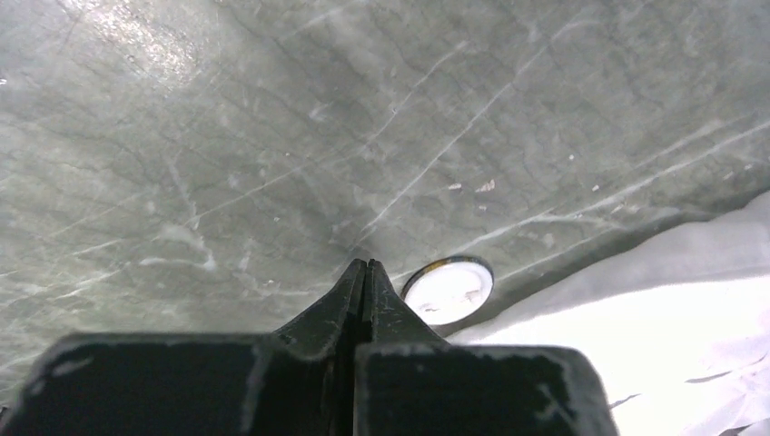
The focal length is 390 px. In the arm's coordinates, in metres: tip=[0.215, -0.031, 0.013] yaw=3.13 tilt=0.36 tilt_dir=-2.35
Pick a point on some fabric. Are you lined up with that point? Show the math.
Fabric: pixel (610, 311)
Where the gripper would land: (364, 255)
Offset right in the image ≈ 0.100 m
Offset up in the image ≈ -0.025 m
Image right, in the arm's axes = (cos(yaw), sin(yaw)) = (cos(3.13), sin(3.13)) = (-1.000, 0.012)
Image up, in the arm's axes = (-sin(yaw), cos(yaw)) = (-0.012, -1.000)
Move = offset right × image right + offset up × image up = 0.100 × (-1.000, 0.012) + (-0.025) × (-0.012, -1.000) = (-0.100, 0.026) m
New position = tip + move = (0.215, -0.031) + (-0.100, 0.026) = (0.115, -0.005) m
Distance to move = √((-0.100)² + 0.026²) = 0.103 m
Lined up (within 0.02 m)? 0.103 ≥ 0.02, so no
